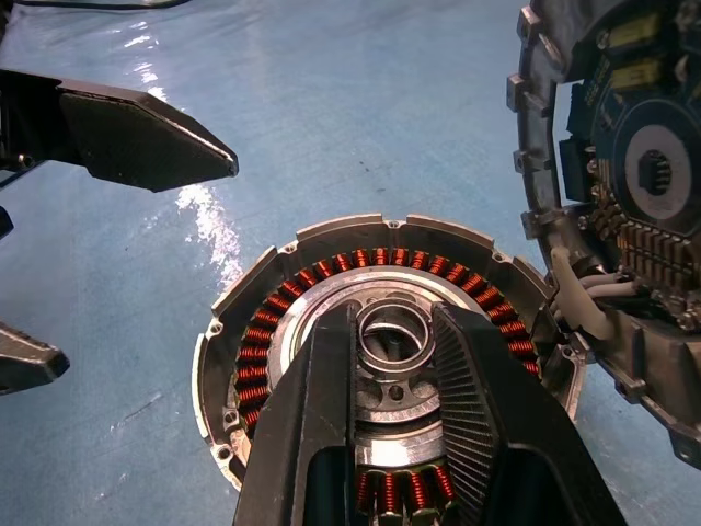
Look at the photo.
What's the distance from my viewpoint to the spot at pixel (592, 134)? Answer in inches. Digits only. 3.5
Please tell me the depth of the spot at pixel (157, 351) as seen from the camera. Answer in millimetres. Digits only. 151
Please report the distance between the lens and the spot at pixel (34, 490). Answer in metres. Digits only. 0.122
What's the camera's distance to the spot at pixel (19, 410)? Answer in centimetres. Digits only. 14.0
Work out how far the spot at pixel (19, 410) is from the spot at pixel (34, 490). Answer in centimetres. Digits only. 3.1
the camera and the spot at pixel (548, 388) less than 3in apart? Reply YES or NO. NO
